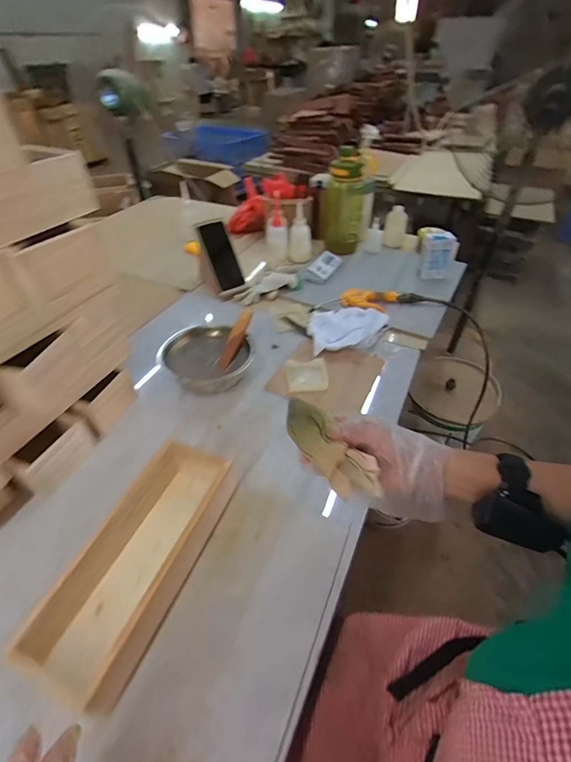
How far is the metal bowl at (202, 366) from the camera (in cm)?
69.1
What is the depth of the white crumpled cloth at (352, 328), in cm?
79.3
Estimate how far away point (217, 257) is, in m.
0.91
